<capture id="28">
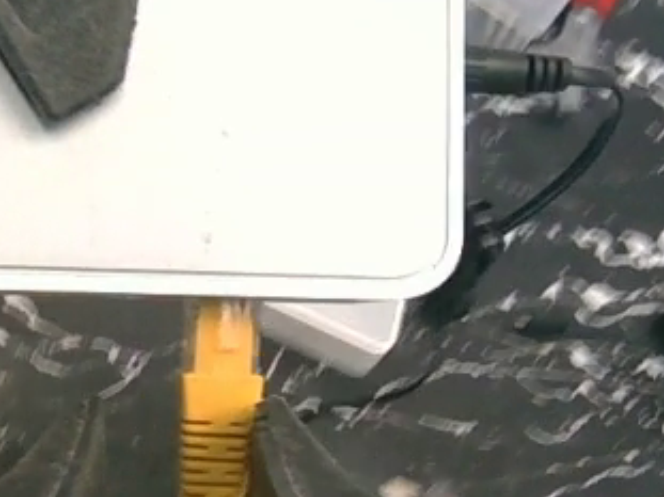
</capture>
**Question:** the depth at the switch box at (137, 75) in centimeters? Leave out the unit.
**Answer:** 13.9

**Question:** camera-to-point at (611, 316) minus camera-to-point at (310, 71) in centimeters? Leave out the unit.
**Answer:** 38.8

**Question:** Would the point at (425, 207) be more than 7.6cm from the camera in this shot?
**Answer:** Yes.

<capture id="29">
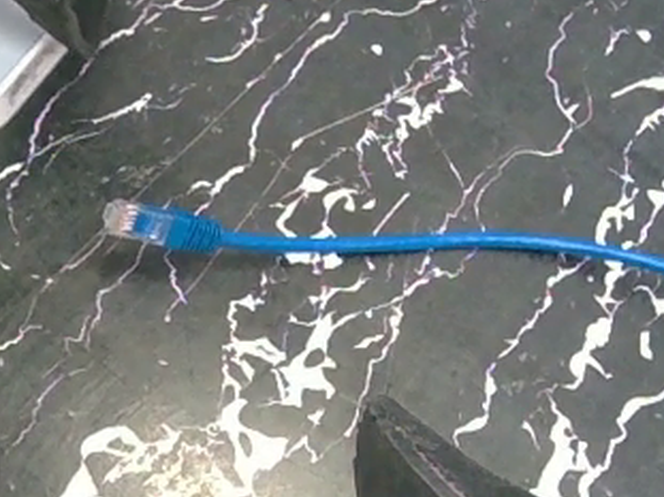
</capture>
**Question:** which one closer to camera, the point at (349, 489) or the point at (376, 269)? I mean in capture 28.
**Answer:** point at (349, 489)

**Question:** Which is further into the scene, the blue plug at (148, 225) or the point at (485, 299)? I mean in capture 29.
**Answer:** point at (485, 299)

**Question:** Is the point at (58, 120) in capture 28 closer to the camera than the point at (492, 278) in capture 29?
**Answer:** Yes.

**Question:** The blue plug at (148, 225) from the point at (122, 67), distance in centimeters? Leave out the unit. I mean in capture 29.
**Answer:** 9.7

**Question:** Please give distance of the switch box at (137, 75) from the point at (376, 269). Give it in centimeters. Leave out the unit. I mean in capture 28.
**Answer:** 4.7

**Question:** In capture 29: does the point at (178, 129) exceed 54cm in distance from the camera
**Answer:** No.

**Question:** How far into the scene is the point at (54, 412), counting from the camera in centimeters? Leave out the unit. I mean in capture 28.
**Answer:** 36.3

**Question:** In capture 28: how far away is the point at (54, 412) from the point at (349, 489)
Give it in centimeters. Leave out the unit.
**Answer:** 28.7

